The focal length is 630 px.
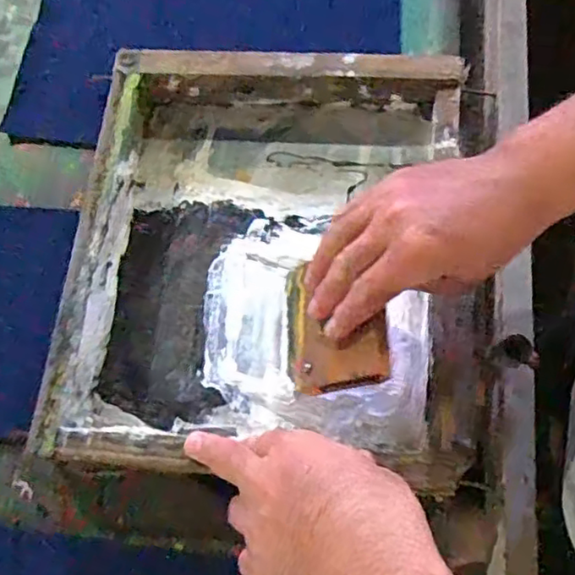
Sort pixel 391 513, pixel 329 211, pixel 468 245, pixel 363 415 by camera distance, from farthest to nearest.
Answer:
pixel 329 211
pixel 363 415
pixel 468 245
pixel 391 513

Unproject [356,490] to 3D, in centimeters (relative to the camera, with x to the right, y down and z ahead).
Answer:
(3.6, 10.6, 33.2)

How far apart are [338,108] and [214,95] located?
0.365ft

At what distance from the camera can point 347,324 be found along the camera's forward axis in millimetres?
422

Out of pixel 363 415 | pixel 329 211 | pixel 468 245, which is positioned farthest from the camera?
pixel 329 211

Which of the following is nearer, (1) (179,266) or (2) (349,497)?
(2) (349,497)

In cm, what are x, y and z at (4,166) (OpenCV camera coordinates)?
(-25.9, -11.1, 57.5)

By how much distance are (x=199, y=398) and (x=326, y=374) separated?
4.60 inches

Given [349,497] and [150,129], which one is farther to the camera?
[150,129]

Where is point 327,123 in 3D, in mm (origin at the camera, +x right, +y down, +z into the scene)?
(36, -145, 559)

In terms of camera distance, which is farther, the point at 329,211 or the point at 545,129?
the point at 329,211

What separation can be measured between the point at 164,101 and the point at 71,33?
0.146 metres

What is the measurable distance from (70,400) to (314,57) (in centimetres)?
33.7

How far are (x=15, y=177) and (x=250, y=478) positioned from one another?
372 millimetres

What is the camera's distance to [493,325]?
49.9cm

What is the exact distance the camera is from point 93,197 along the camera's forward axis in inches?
20.04

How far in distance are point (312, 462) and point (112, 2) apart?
50.6cm

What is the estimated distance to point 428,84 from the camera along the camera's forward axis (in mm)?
522

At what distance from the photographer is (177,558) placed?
1.525 feet

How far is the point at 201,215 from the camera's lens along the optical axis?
544 mm

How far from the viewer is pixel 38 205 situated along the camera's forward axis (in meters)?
0.570

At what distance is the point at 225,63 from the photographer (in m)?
0.535

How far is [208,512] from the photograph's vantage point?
1.533 ft
